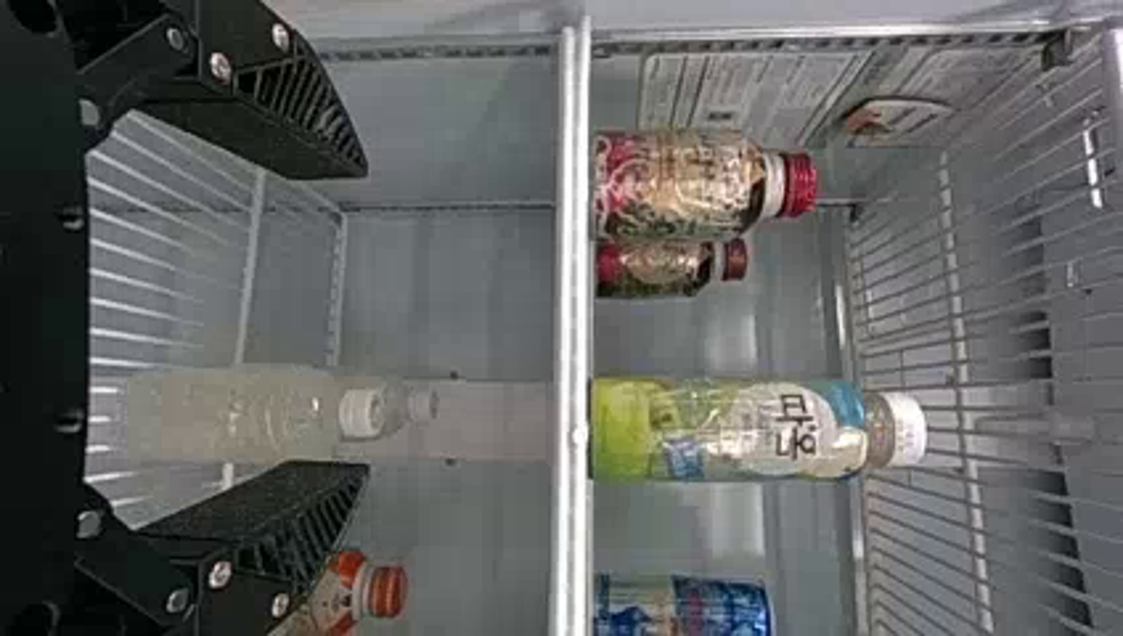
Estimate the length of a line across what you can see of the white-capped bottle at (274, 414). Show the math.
True size ≈ 20.7 cm
Endpoints: (128, 414), (435, 414)
Size in the image = 435 - 128 = 307 px
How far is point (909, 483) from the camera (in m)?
0.529
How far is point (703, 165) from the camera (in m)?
0.309
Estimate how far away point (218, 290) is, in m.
0.650
